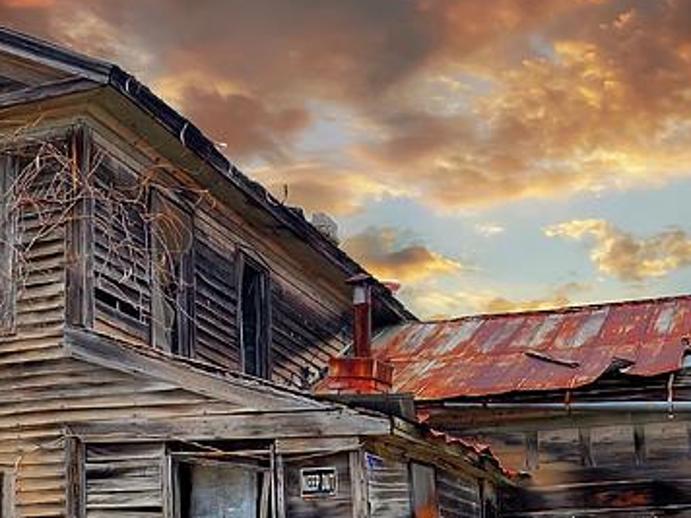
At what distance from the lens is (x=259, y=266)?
53.2 feet

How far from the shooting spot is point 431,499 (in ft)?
41.5

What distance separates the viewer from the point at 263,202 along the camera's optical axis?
1519 centimetres

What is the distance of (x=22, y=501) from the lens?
1180 centimetres

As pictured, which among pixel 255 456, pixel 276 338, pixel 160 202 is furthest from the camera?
pixel 276 338

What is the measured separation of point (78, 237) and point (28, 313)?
2.76 ft

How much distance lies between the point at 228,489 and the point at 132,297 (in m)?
2.51

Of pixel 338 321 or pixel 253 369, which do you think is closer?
pixel 253 369

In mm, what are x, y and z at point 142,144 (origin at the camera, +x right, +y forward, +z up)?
(-2040, 13415, 1145)

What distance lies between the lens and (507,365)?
16.6 meters

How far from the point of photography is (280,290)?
1699 cm

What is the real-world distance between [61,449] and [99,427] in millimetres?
406

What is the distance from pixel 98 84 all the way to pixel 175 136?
137 cm

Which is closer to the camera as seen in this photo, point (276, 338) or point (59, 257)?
point (59, 257)

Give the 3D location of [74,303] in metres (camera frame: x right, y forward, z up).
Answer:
(-2.49, 12.18, -0.41)

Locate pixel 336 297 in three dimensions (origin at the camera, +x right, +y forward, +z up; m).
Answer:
(-0.13, 19.00, -0.56)

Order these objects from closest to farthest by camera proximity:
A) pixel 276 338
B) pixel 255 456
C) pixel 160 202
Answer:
pixel 255 456 → pixel 160 202 → pixel 276 338

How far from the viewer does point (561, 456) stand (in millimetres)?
15427

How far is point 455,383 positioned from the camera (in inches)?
643

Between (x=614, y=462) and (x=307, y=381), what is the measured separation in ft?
14.3

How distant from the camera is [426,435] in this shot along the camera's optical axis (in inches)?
463

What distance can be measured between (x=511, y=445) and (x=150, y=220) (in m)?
5.17
